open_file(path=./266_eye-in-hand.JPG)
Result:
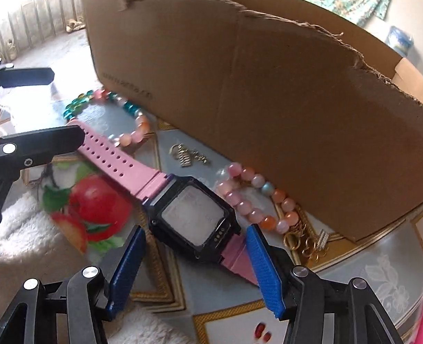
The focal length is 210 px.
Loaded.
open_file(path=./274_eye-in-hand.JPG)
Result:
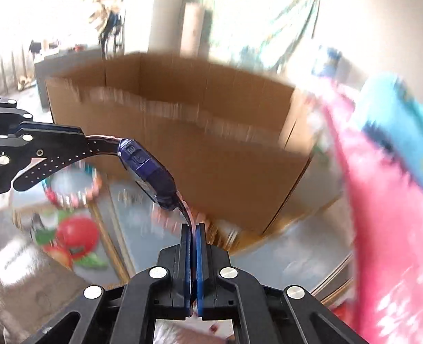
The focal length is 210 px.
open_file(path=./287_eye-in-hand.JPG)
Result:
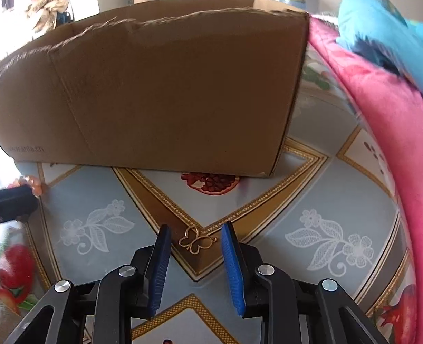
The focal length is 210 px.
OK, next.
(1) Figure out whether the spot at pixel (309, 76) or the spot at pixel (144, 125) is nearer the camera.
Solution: The spot at pixel (144, 125).
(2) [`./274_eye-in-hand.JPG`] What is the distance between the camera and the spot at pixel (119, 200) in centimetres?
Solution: 20.7 centimetres.
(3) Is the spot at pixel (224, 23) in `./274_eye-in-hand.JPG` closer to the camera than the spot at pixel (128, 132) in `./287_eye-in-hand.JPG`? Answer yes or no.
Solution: No.
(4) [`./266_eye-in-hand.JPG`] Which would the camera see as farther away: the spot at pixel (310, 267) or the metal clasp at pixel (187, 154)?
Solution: The metal clasp at pixel (187, 154).
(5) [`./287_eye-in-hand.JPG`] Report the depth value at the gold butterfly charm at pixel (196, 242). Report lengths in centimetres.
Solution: 12.4 centimetres.
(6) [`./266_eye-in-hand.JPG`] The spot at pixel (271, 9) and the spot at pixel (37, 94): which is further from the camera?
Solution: The spot at pixel (271, 9).
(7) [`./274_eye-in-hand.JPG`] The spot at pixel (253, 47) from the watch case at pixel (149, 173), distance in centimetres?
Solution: 198.0 centimetres.
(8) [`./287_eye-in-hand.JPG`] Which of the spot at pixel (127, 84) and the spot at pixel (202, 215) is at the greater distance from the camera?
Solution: The spot at pixel (202, 215).
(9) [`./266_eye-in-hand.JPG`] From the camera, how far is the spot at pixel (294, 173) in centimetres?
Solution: 10.9 centimetres.
